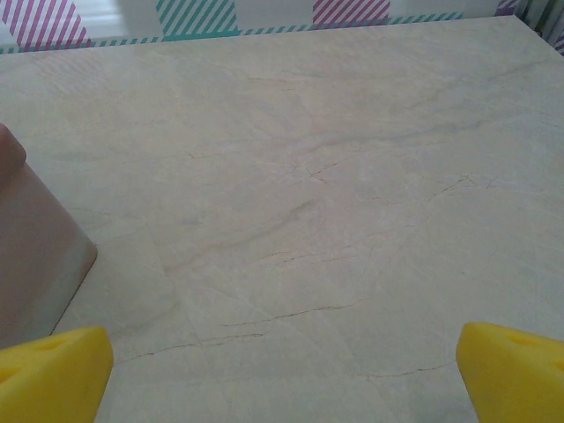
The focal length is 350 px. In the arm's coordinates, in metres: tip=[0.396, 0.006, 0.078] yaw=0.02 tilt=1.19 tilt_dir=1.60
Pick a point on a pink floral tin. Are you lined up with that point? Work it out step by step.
Pink floral tin: pixel (35, 256)
Spot straight below the gripper: (290, 405)
Error right in the picture ≈ -0.111 m
Error up in the picture ≈ 0.051 m
Picture right, in the arm's axes = (cos(yaw), sin(yaw)) = (cos(0.02), sin(0.02)) = (1.000, 0.020)
Picture up, in the arm's axes = (-sin(yaw), cos(yaw)) = (-0.020, 1.000)
Move = error right × picture right + error up × picture up = -0.111 × (1.000, 0.020) + 0.051 × (-0.020, 1.000) = (-0.112, 0.049) m
New position = tip + move = (0.396, 0.006) + (-0.112, 0.049) = (0.284, 0.055) m
Distance to move = √((-0.112)² + 0.049²) = 0.122 m
Lined up (within 0.02 m)? 0.122 ≥ 0.02, so no
